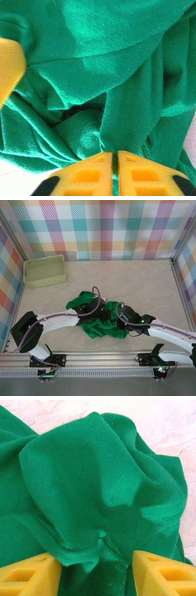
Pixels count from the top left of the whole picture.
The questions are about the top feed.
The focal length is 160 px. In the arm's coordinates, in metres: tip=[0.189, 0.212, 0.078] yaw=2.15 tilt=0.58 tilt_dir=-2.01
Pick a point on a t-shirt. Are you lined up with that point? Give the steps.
T-shirt: pixel (134, 101)
Spot straight below the gripper: (137, 136)
Gap right in the image ≈ 0.011 m
Gap up in the image ≈ 0.033 m
Image right, in the arm's axes = (cos(yaw), sin(yaw)) = (cos(2.15), sin(2.15)) = (-0.547, 0.837)
Image up, in the arm's axes = (-sin(yaw), cos(yaw)) = (-0.837, -0.547)
Move = gap right × image right + gap up × image up = 0.011 × (-0.547, 0.837) + 0.033 × (-0.837, -0.547) = (-0.034, -0.009) m
Goal = tip + move = (0.189, 0.212) + (-0.034, -0.009) = (0.155, 0.203) m
Distance to move = √((-0.034)² + (-0.009)²) = 0.035 m
Lined up (within 0.02 m)? 0.035 ≥ 0.02, so no
